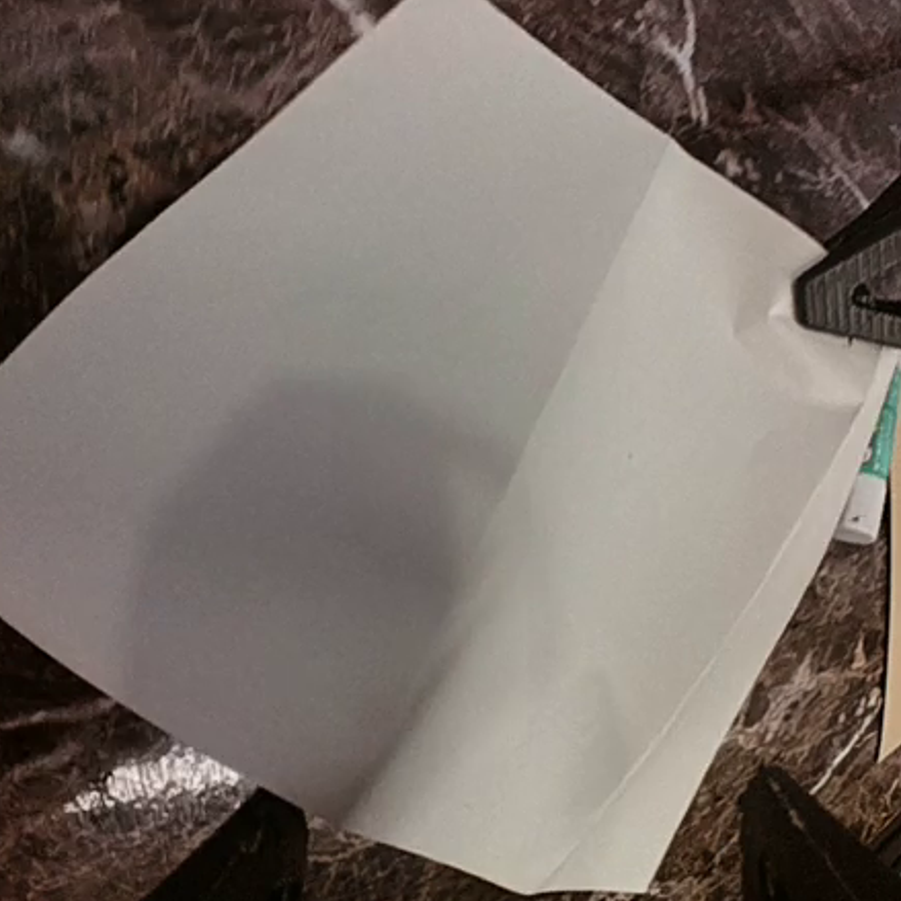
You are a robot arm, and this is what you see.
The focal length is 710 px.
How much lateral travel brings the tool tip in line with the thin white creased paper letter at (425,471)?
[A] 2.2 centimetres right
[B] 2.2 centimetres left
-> B
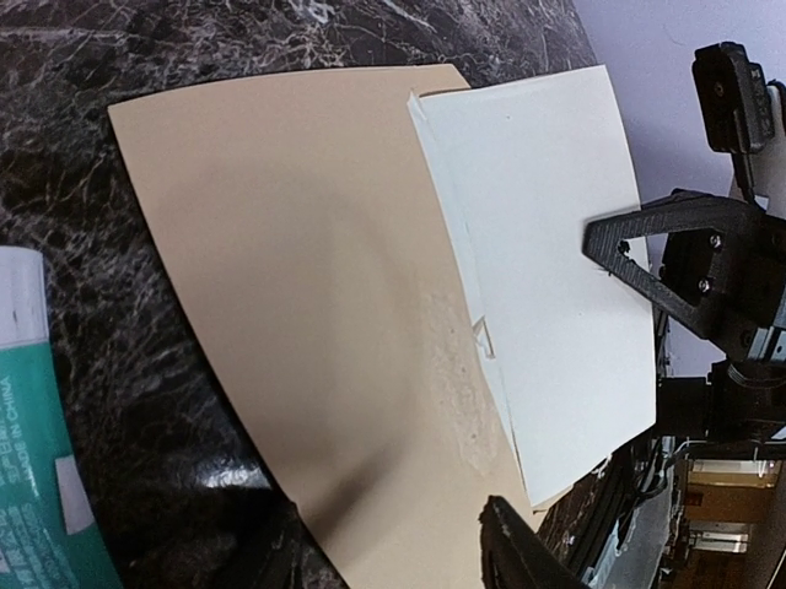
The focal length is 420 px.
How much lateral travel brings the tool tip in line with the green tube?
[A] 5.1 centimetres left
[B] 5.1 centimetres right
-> A
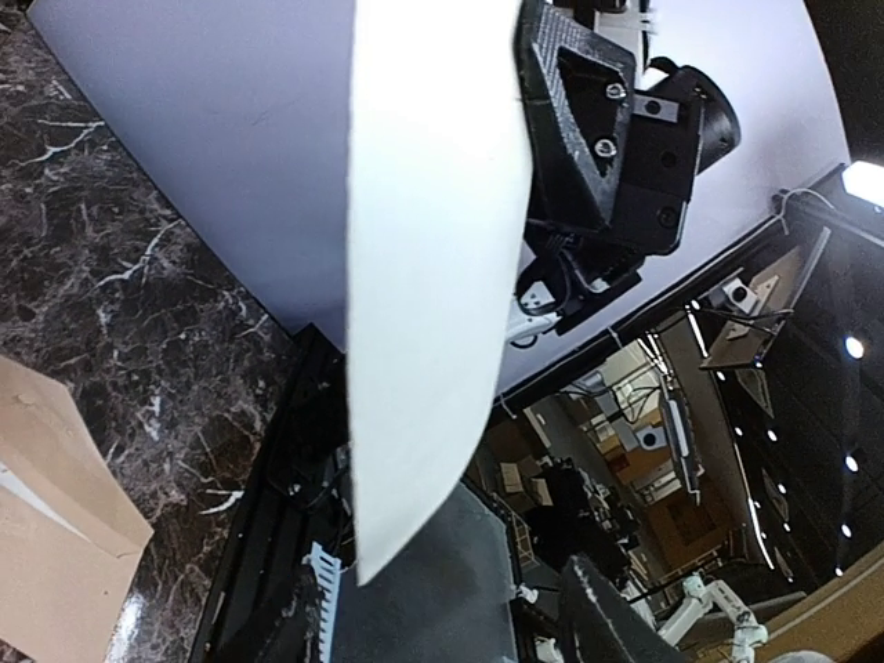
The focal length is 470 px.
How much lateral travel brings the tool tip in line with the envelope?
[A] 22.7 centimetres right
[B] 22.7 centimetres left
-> B
